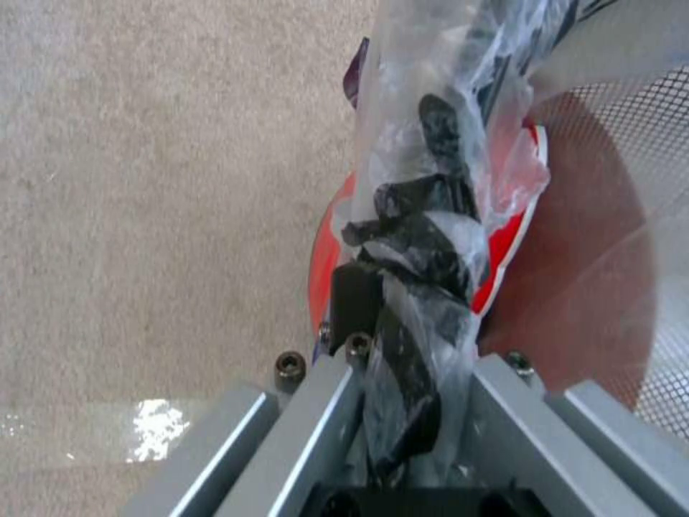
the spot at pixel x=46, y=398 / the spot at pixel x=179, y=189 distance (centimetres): 19.2
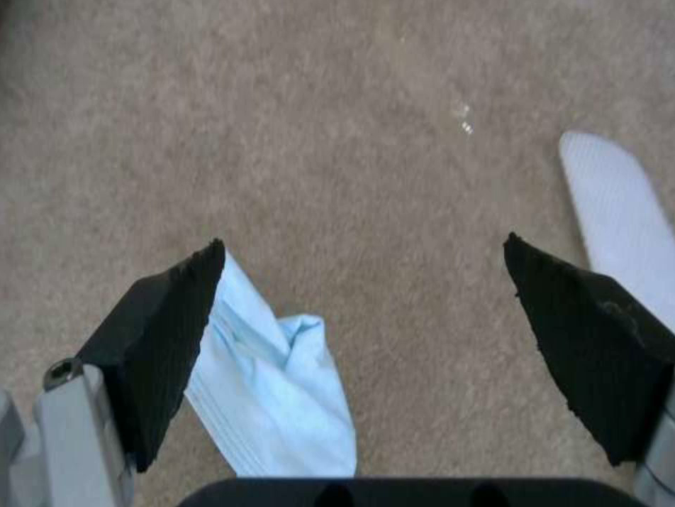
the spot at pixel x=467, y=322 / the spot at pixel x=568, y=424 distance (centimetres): 7.3
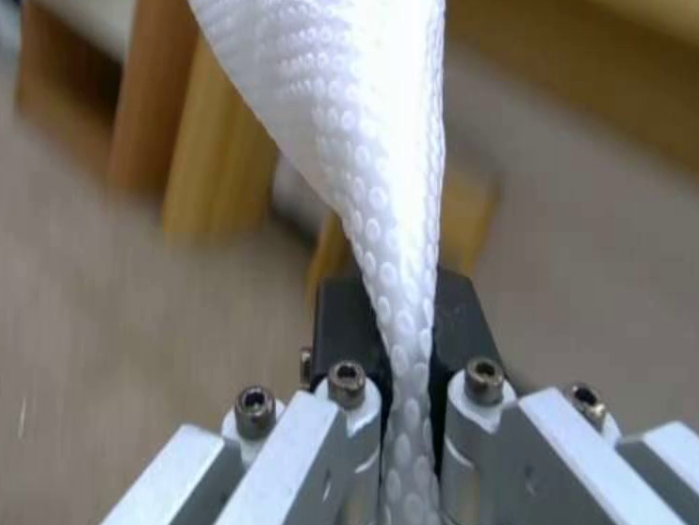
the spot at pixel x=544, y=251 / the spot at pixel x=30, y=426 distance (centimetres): 108.6
